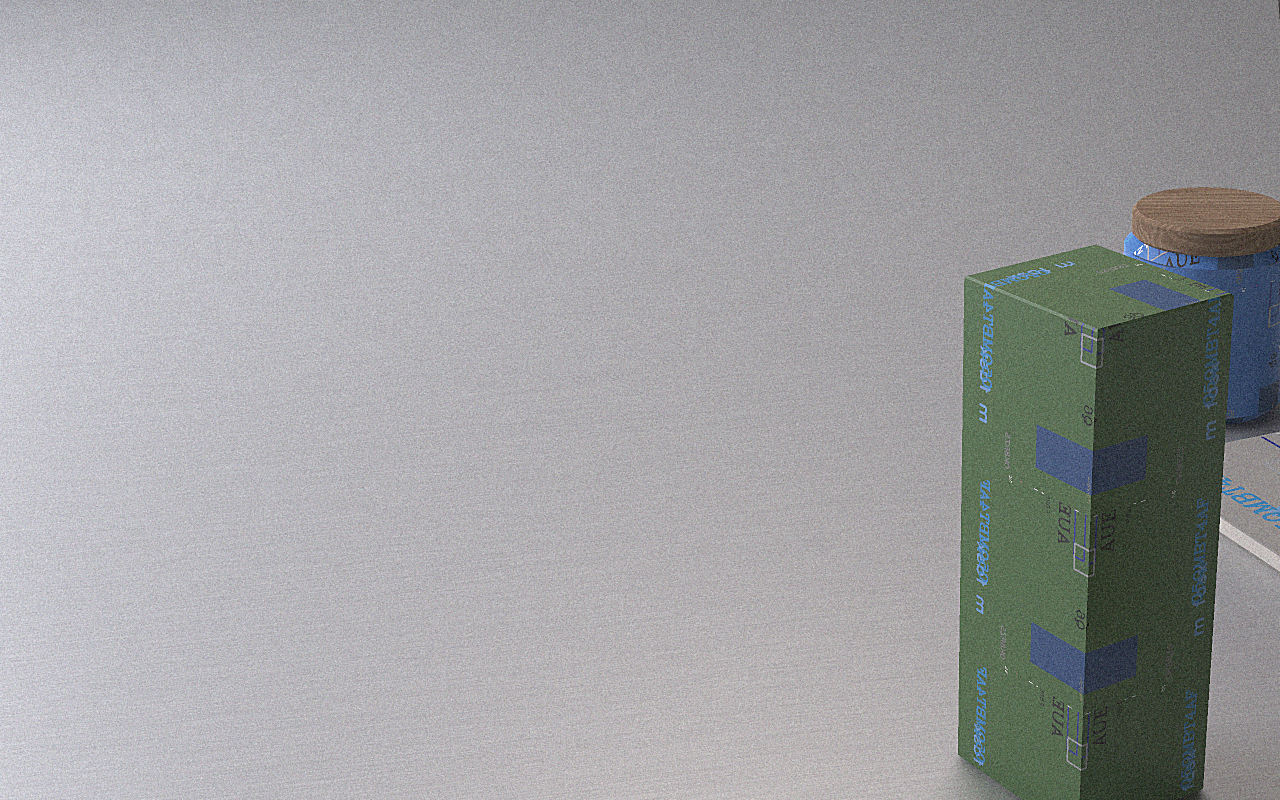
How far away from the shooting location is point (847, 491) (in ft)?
3.54

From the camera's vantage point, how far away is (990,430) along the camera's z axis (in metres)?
0.78

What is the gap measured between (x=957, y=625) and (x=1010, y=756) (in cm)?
13.7

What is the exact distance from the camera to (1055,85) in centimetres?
183.7

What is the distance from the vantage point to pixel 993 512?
0.79m

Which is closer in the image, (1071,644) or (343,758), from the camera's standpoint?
(1071,644)

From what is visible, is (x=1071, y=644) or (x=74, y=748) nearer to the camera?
(x=1071, y=644)

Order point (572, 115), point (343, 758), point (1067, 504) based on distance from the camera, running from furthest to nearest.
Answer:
point (572, 115)
point (343, 758)
point (1067, 504)

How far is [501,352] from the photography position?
128.7 centimetres

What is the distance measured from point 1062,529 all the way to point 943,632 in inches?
7.66

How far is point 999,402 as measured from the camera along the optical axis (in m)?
0.77

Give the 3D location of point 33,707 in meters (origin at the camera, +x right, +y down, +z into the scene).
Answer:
(-0.257, 0.130, 0.910)

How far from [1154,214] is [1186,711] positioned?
399 millimetres

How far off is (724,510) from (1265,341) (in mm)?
302

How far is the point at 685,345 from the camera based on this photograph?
1.28 m

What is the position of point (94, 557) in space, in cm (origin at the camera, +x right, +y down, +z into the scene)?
(-26.5, 7.7, 104.5)

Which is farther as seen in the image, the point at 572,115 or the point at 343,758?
the point at 572,115

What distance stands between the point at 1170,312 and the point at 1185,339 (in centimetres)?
1.4

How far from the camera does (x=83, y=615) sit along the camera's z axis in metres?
0.99

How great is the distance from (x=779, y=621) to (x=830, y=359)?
32.7 cm

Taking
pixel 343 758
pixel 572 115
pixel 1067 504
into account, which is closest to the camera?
pixel 1067 504

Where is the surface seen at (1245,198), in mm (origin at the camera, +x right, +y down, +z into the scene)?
(322, -107, 1143)

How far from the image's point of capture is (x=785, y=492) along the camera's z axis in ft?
3.55
